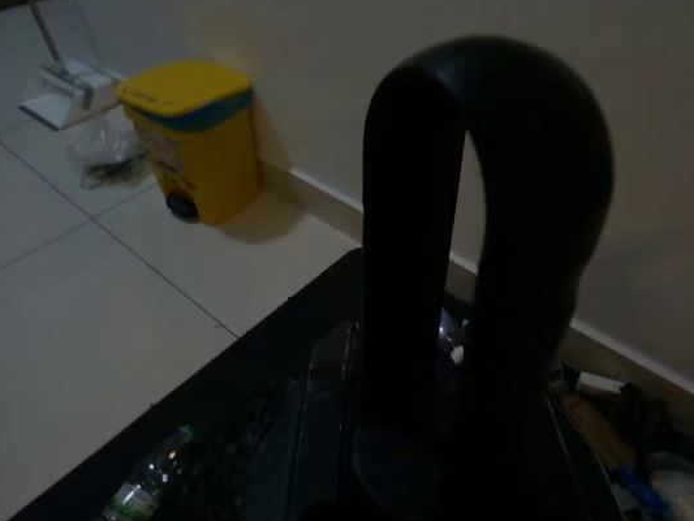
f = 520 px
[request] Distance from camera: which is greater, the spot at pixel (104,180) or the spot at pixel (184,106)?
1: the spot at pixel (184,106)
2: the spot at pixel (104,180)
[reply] 2
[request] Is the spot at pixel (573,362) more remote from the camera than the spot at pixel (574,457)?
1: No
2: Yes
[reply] 2
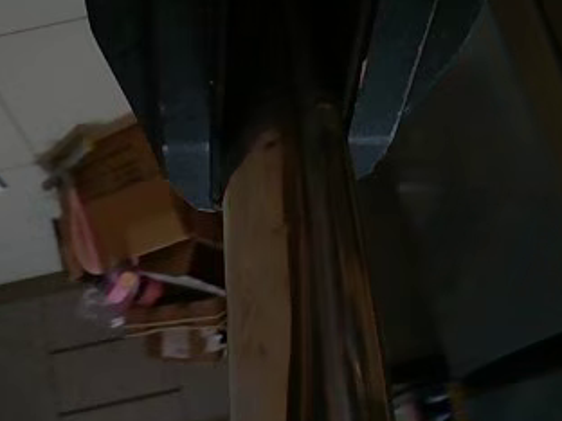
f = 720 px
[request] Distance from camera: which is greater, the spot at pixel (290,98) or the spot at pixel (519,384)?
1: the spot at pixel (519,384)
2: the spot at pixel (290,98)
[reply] 1
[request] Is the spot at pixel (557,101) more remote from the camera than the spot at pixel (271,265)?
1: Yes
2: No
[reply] 1
